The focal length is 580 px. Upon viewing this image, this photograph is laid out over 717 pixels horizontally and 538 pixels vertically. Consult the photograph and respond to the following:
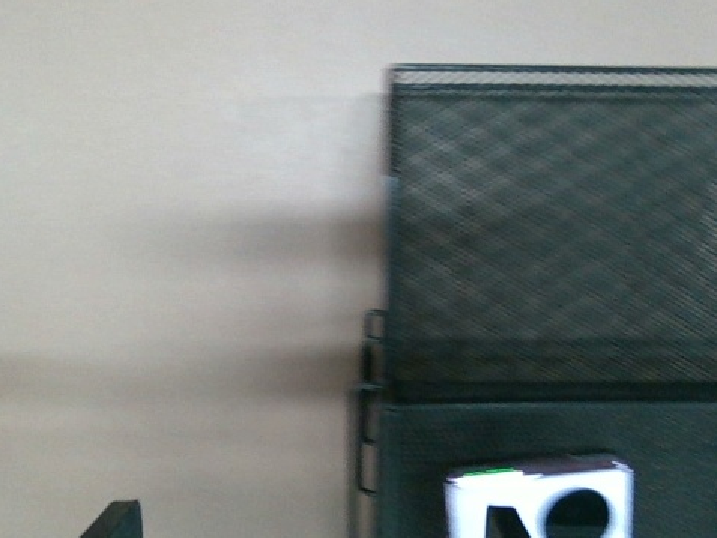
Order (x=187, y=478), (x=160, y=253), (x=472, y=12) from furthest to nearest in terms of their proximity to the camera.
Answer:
1. (x=187, y=478)
2. (x=160, y=253)
3. (x=472, y=12)

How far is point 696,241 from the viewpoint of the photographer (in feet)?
1.175

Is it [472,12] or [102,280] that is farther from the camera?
[102,280]

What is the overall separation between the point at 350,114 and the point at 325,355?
149mm

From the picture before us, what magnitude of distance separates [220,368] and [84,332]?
0.296 feet

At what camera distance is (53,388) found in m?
0.378

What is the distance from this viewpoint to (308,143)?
353 millimetres

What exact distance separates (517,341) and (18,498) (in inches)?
14.05

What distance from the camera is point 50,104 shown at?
1.153 ft

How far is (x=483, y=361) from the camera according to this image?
37.1 cm

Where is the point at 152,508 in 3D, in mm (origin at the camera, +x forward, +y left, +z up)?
(391, 143, -166)

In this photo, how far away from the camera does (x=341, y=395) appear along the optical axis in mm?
378

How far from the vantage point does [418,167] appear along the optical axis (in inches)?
13.88

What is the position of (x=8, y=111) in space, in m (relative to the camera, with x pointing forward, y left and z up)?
(0.352, 0.210, 0.094)

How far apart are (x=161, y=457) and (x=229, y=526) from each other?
0.223 ft

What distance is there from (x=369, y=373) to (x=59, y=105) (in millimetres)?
249

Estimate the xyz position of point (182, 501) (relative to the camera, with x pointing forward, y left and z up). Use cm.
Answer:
(39.0, 12.1, -16.0)

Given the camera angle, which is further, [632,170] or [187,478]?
[187,478]

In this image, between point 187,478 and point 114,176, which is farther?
point 187,478

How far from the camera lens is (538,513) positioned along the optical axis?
23.5cm

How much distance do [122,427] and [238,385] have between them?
0.279 ft

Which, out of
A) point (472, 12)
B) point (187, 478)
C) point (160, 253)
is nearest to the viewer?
point (472, 12)

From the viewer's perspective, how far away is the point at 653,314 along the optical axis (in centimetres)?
36.5
